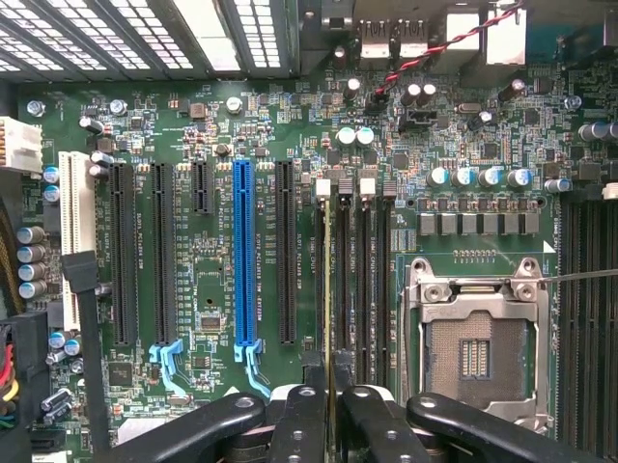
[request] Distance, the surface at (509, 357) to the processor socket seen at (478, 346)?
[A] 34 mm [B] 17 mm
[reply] B
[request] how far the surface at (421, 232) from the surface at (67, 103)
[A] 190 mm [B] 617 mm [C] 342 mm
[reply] A
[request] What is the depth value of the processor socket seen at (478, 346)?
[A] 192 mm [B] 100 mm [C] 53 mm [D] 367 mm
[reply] A
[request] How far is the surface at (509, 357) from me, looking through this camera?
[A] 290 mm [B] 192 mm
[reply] B
